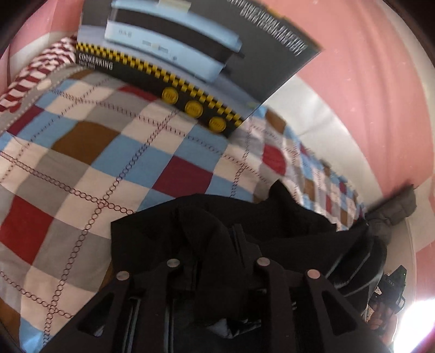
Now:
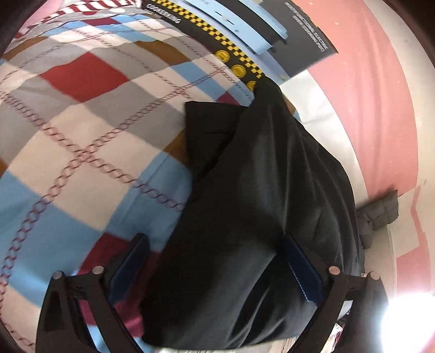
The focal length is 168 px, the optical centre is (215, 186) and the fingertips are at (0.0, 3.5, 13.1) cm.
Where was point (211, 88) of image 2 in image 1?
[148, 166]
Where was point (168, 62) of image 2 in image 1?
[89, 159]
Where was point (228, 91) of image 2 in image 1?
[176, 153]
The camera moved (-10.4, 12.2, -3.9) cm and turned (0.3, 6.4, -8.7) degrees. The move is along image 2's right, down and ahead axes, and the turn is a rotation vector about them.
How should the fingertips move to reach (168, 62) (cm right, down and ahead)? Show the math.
Same point in image 1: (89, 159)
Lens distortion: too large to triangulate
Depth by eye ≈ 18.9 cm
Right of the camera ≈ -6.8 cm
Down from the camera ≈ -18.1 cm
From the fingertips = (right, down, depth) − fingertips = (-6.8, -18.1, 18.9) − (0.0, 3.5, 13.1) = (-6.8, -21.6, 5.8) cm
Between the fingers? no
